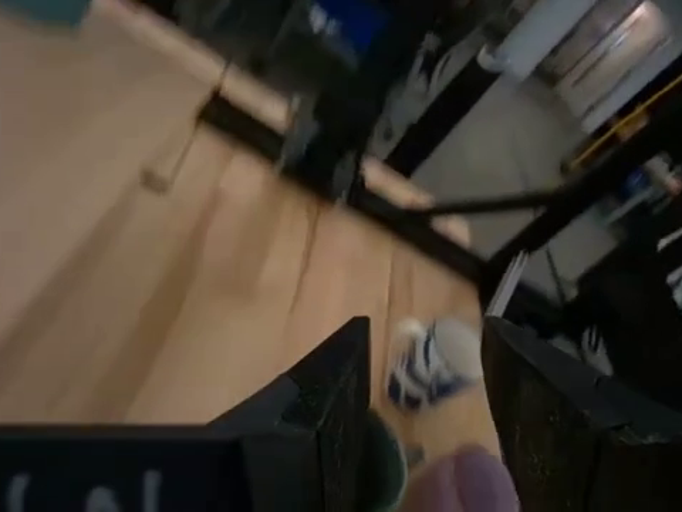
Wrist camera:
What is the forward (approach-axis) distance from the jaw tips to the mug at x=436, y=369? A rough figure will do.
33 centimetres.
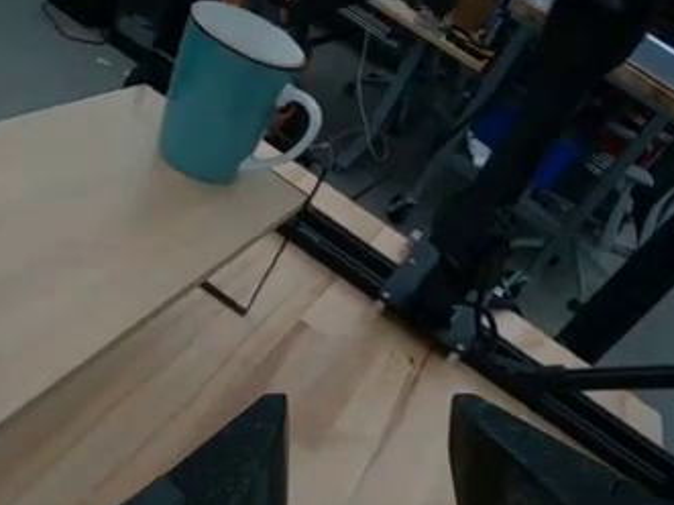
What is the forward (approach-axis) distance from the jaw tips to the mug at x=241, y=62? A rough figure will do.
41 centimetres.
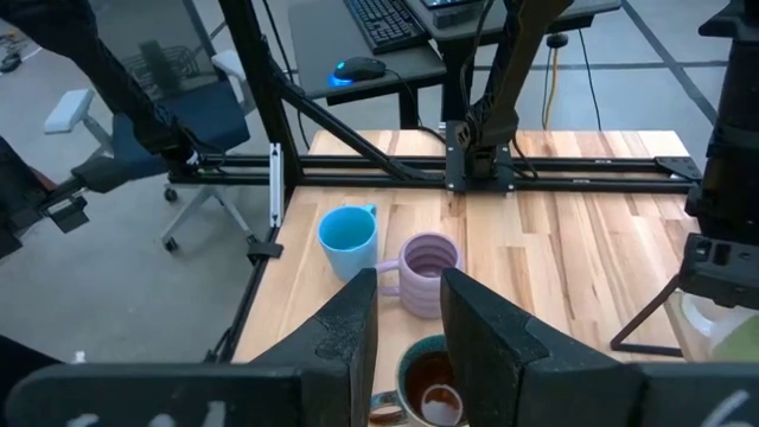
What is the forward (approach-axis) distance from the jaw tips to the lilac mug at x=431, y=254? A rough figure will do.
39 centimetres.
